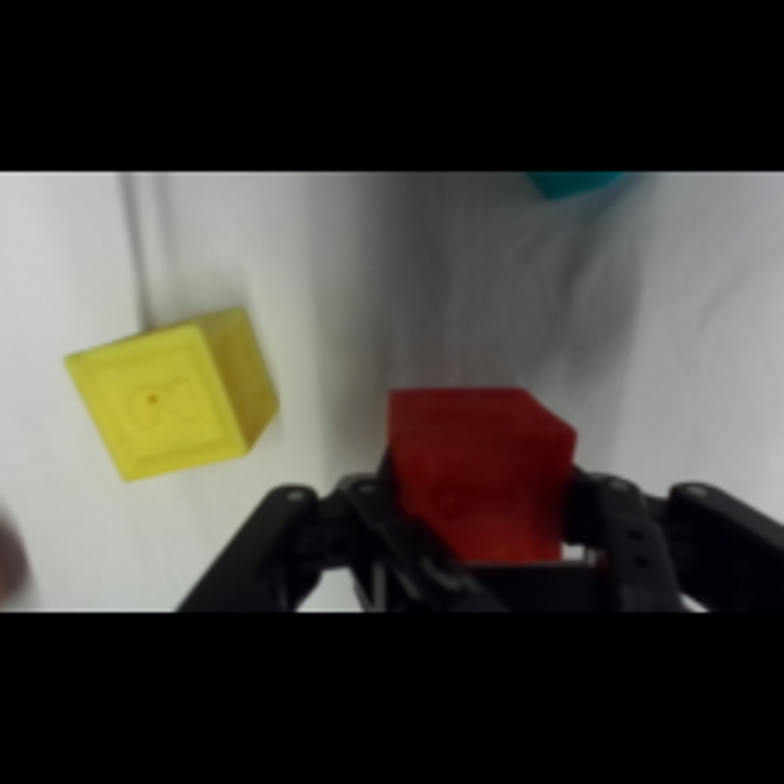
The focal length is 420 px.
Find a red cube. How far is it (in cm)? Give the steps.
Position in the image: (477, 474)
Edges: (393, 477), (568, 477)
Apparent size = 568 − 393 = 175 px
True size ≈ 5.3 cm
Distance = focal length × true size / apparent size = 420 × 5.3 / 175 = 12.7 cm
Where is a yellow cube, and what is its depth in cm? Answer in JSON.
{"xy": [173, 393], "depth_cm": 16.7}
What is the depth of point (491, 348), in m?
0.209
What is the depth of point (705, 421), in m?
0.220
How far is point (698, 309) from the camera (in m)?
0.202
